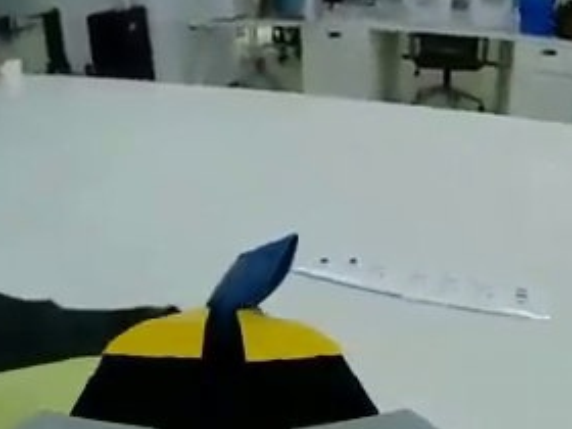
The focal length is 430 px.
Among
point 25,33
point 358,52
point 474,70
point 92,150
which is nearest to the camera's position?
point 92,150

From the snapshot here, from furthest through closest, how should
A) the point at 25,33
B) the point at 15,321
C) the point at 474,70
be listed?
the point at 25,33
the point at 474,70
the point at 15,321

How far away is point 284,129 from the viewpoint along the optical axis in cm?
84.0

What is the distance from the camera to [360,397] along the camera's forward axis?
77 mm

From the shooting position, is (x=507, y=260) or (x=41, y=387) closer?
(x=41, y=387)

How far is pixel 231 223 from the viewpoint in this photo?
1.857 feet

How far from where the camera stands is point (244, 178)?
67.0 centimetres

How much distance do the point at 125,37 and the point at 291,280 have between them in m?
2.505

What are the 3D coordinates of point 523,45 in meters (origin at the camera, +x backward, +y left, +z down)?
(-1.811, -1.226, -0.759)

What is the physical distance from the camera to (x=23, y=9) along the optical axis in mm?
4855

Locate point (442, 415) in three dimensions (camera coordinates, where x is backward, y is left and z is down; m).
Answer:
(-0.311, -0.130, 0.169)

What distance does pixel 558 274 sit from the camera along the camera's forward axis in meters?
0.434

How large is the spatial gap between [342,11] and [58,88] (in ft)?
6.224

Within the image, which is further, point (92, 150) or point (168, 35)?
point (168, 35)

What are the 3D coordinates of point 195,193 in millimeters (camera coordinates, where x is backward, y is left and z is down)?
(-634, 135, -31)

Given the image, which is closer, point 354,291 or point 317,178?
point 354,291

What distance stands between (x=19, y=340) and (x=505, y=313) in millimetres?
486

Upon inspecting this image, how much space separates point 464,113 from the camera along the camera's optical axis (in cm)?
87.7

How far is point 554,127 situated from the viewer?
787 millimetres

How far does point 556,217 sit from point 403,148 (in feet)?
1.020

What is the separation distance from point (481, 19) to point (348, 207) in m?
1.953

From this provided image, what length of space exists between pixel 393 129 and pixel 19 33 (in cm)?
619.3

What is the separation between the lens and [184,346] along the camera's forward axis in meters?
0.094
